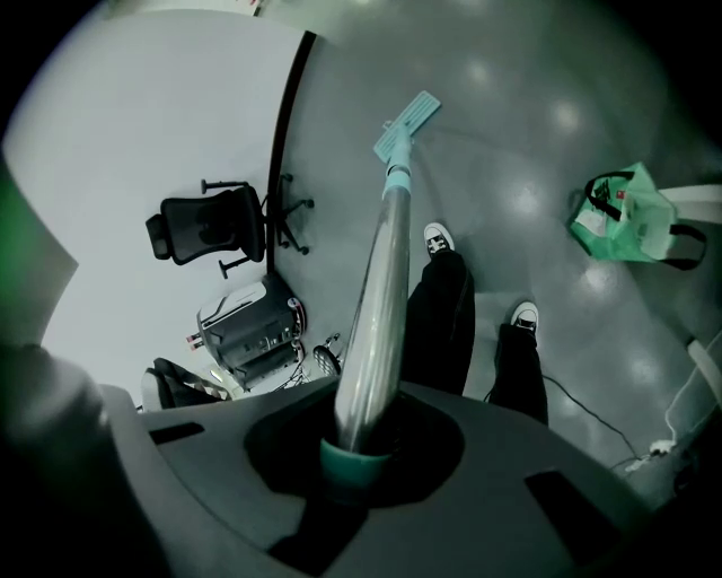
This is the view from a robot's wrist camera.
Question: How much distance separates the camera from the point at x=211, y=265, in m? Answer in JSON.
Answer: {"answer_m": 1.416}

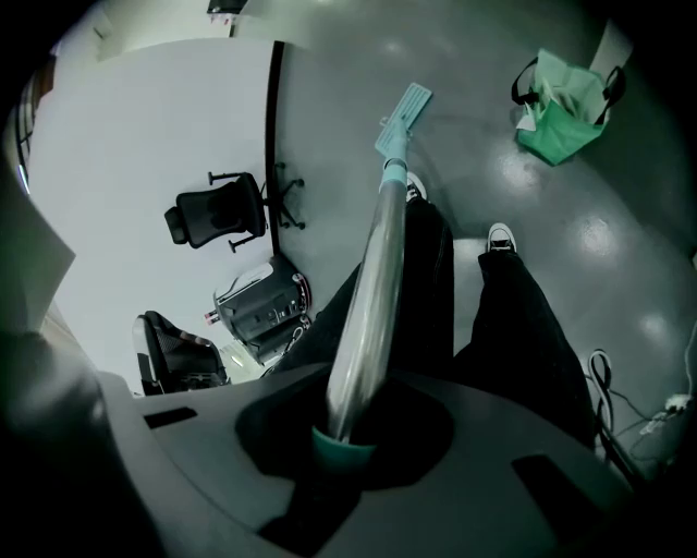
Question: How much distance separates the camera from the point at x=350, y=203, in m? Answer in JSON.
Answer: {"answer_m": 1.019}

